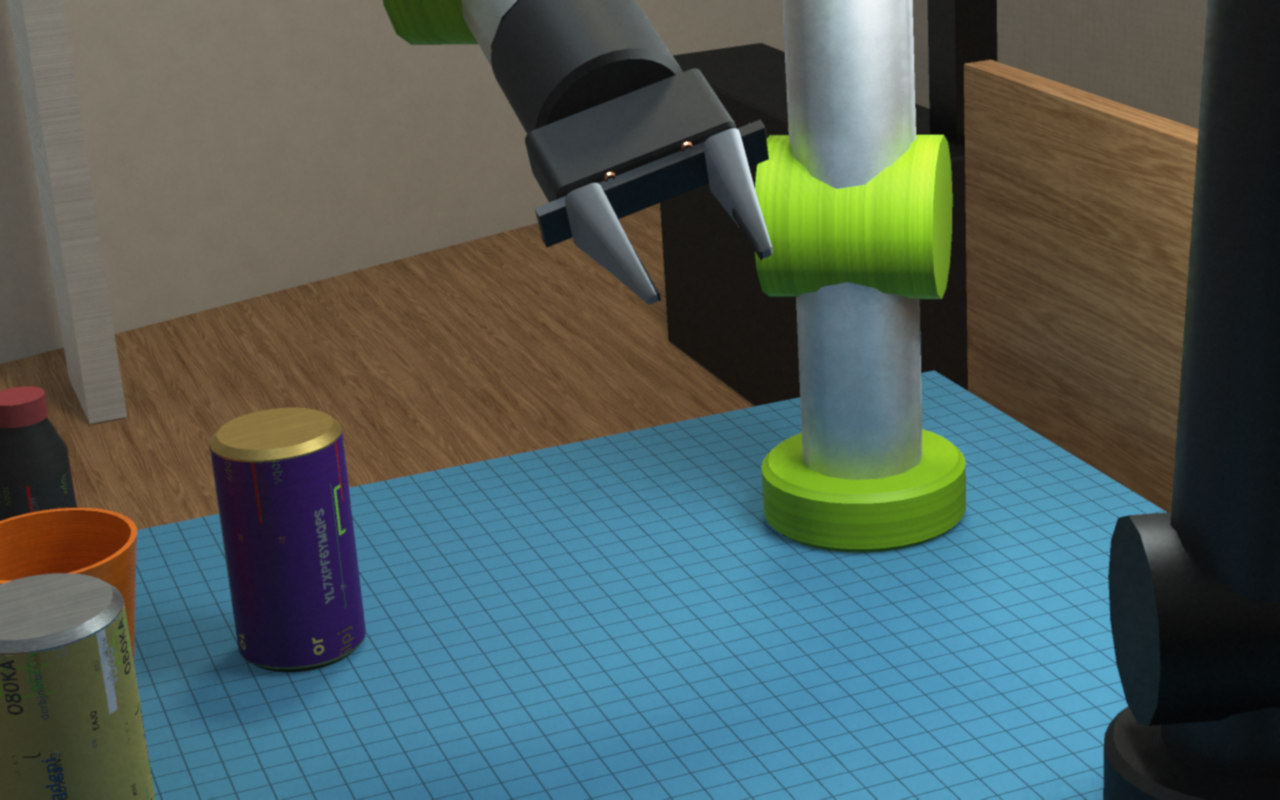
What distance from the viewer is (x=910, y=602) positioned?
3.792 ft

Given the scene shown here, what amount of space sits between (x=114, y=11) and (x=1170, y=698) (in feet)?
10.148

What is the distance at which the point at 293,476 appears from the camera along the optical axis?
42.76 inches

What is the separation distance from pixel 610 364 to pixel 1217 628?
2654mm

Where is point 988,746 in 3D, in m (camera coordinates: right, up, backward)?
(0.159, -0.158, -1.011)

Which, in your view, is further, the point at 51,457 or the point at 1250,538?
the point at 51,457

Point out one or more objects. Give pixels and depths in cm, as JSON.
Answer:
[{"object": "can", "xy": [288, 538], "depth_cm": 109.6}]

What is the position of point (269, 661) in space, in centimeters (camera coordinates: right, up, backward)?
(-18.8, -13.2, -112.1)

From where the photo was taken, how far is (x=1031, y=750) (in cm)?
100.6

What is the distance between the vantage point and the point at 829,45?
1137 millimetres

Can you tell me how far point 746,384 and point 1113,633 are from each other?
7.708 feet

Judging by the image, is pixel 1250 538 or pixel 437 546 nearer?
pixel 1250 538

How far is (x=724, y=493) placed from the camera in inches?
51.50

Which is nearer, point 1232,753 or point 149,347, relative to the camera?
point 1232,753

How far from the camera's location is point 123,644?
959 millimetres

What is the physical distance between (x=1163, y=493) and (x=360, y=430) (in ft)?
6.972

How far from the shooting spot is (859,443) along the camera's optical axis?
3.992 ft

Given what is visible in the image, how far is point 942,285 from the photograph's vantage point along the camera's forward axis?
1.201 metres
